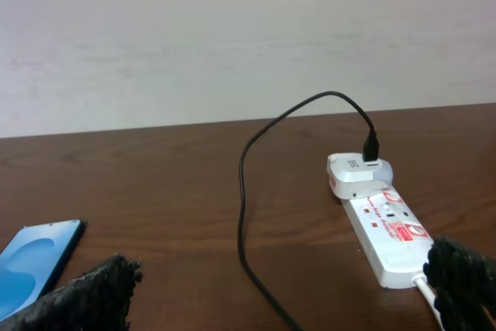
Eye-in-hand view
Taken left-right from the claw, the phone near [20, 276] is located 24.5 cm left.
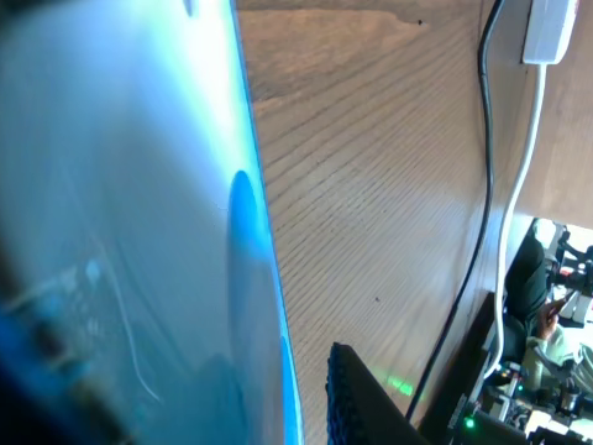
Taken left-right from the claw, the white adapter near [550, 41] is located 20.0 cm right.
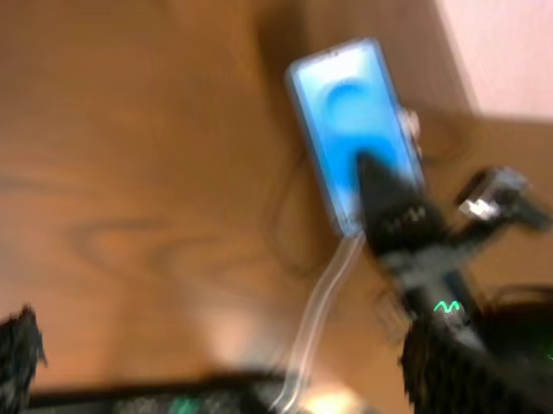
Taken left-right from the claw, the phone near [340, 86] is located 9.7 cm right.
